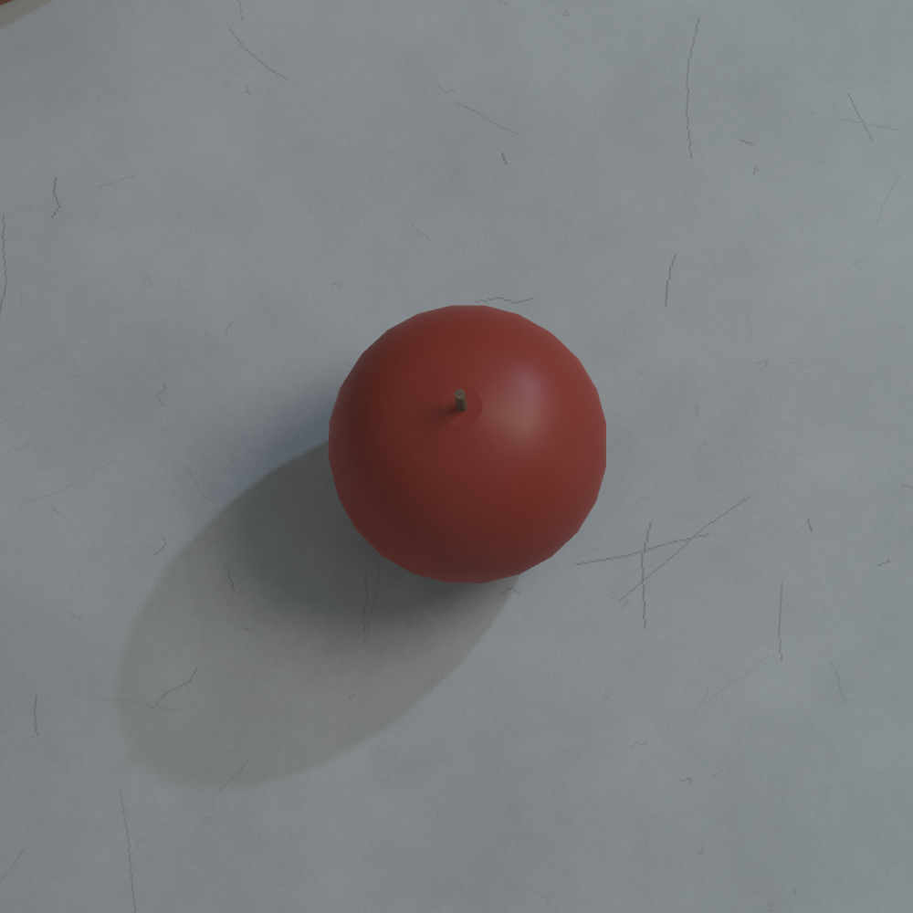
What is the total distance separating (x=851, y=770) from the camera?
0.807 metres

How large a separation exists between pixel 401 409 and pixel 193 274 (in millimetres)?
105

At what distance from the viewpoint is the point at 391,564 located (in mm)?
828

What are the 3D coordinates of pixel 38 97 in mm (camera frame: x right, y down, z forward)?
(-114, -98, 869)

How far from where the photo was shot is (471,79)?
2.837 feet

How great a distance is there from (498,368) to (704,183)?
0.109 metres

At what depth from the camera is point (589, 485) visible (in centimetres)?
78.7

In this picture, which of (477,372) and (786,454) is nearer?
(477,372)

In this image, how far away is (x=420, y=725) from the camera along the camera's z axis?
2.675 ft

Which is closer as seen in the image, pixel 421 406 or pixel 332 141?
pixel 421 406

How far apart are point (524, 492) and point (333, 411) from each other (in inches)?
2.26

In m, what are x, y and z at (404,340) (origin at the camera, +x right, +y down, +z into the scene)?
(-0.013, -0.029, 0.785)

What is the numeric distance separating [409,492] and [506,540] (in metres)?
0.027

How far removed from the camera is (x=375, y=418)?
77.7 cm

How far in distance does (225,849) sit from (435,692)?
0.067 m

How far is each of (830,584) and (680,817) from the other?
7.2 centimetres

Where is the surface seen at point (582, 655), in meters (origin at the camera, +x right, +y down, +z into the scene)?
(0.032, 0.051, 0.818)

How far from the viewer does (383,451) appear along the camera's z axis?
77.4cm

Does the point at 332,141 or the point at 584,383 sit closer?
the point at 584,383

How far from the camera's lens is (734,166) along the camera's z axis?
2.802 feet

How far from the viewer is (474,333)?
0.781 m
